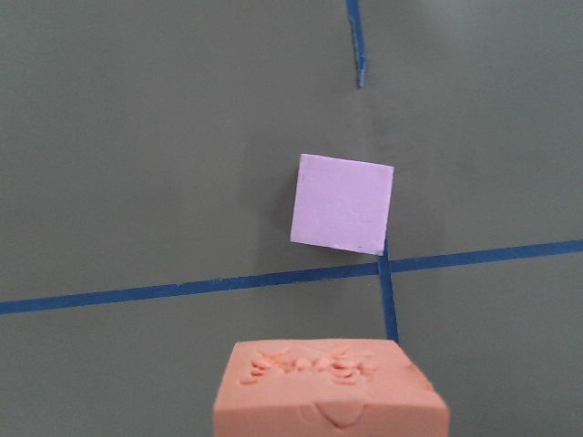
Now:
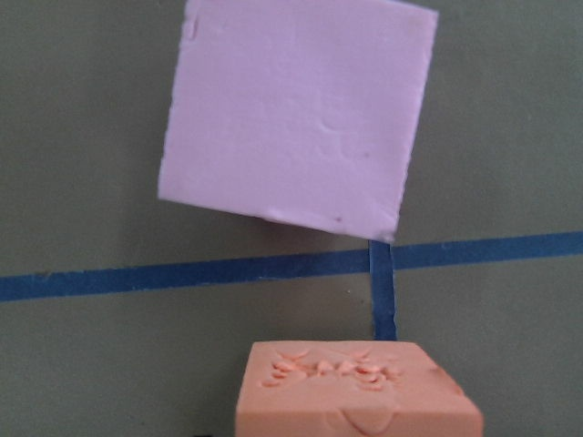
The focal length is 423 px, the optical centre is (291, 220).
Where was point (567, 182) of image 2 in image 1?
[478, 224]
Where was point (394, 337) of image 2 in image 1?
[393, 307]
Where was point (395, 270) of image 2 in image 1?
[392, 273]
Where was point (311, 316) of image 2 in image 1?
[349, 297]
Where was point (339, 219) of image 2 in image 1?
[360, 247]
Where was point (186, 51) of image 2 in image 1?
[300, 187]
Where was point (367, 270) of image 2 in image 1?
[377, 273]
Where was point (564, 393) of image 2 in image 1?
[488, 337]
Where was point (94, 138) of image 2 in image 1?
[242, 214]
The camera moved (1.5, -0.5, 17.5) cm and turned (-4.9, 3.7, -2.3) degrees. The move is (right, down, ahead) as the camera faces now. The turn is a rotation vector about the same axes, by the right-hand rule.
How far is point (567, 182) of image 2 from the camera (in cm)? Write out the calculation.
Same point in image 1: (478, 224)
Lens distortion: small
Corrected for the turn = (478, 224) rotated by (4.9, -3.7, 2.3) degrees = (447, 195)
Shift in x = 447 - 567 = -120 px
Pixels from centre = 447 - 291 = 156 px
Depth = (focal length · move right - pixels from centre · move ahead) / shift = (423 · 1.5 - 156 · 17.5) / (-120) = (634.5 - 2730) / (-120) = -2095.5 / (-120) = 17.5 cm
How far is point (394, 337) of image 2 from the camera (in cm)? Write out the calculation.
Same point in image 1: (393, 307)
Lens distortion: small
Corrected for the turn = (393, 307) rotated by (4.9, -3.7, 2.3) degrees = (361, 272)
Shift in y = 272 - 337 = -65 px
Pixels from centre = 272 - 220 = 52 px
Depth = (focal length · move down - pixels from centre · move ahead) / shift = (423 · (-0.5) - 52 · 17.5) / (-65) = (-211.5 - 910) / (-65) = -1121.5 / (-65) = 17.3 cm
